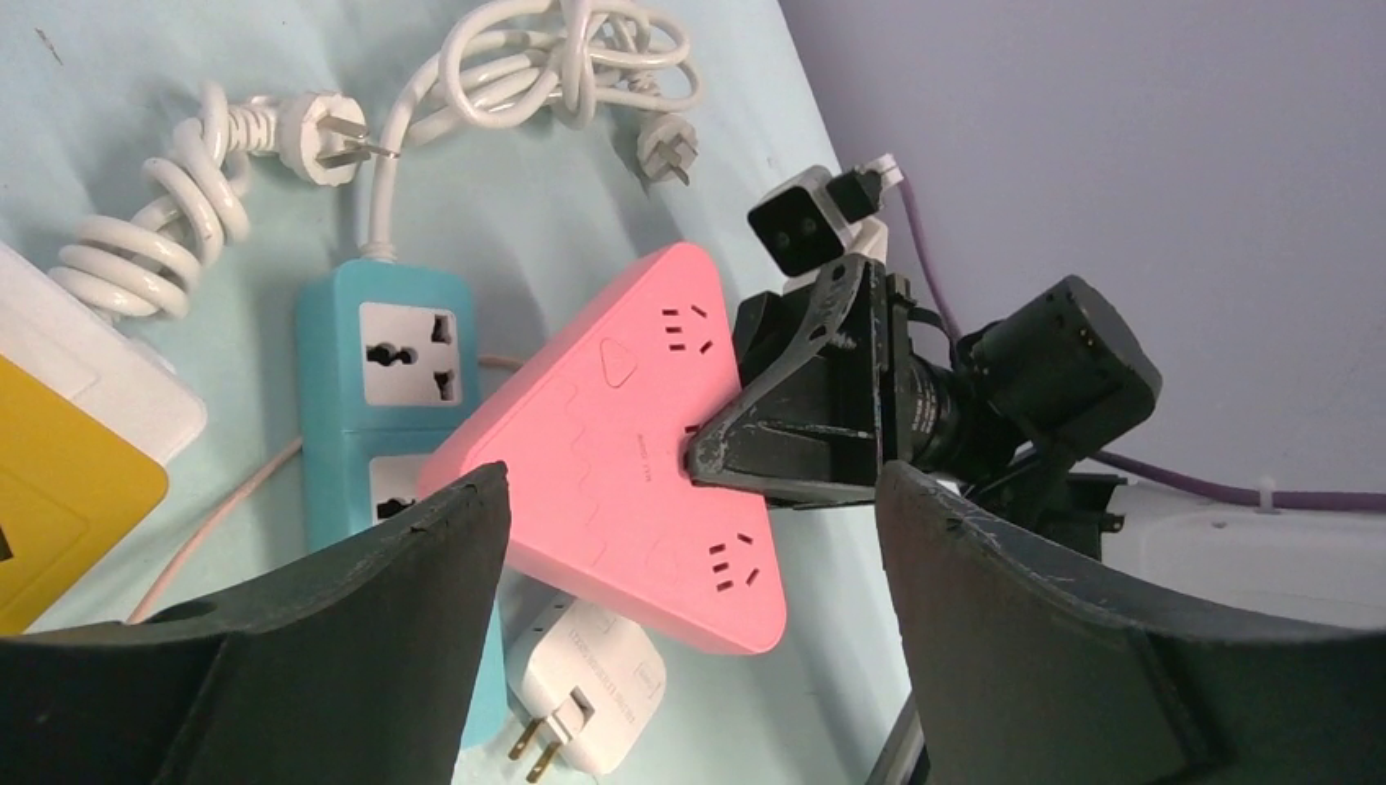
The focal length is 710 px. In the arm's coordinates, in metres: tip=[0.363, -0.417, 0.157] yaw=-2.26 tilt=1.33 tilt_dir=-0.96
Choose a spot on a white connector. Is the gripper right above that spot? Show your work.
White connector: at (584, 663)
Where the gripper would land: (382, 543)
Offset right in the image ≈ 0.081 m
Offset up in the image ≈ -0.041 m
Image right, in the arm's axes = (cos(yaw), sin(yaw)) = (cos(-2.26), sin(-2.26)) = (-0.636, -0.772)
Image up, in the arm's axes = (-sin(yaw), cos(yaw)) = (0.772, -0.636)
Move = offset right × image right + offset up × image up = 0.081 × (-0.636, -0.772) + (-0.041) × (0.772, -0.636) = (-0.083, -0.036) m
Target = tip + move = (0.363, -0.417) + (-0.083, -0.036) = (0.280, -0.453) m
Length of the move = √((-0.083)² + (-0.036)²) = 0.090 m
Lined up (within 0.02 m)? 0.090 ≥ 0.02, so no
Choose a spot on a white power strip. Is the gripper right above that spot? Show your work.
White power strip: at (69, 350)
Where the gripper would land: (382, 543)
Offset right in the image ≈ -0.096 m
Offset up in the image ≈ 0.033 m
Image right, in the arm's axes = (cos(yaw), sin(yaw)) = (cos(-2.26), sin(-2.26)) = (-0.636, -0.772)
Image up, in the arm's axes = (-sin(yaw), cos(yaw)) = (0.772, -0.636)
Move = offset right × image right + offset up × image up = -0.096 × (-0.636, -0.772) + 0.033 × (0.772, -0.636) = (0.087, 0.053) m
Target = tip + move = (0.363, -0.417) + (0.087, 0.053) = (0.450, -0.364) m
Length of the move = √(0.087² + 0.053²) = 0.102 m
Lined up (within 0.02 m)? 0.102 ≥ 0.02, so no
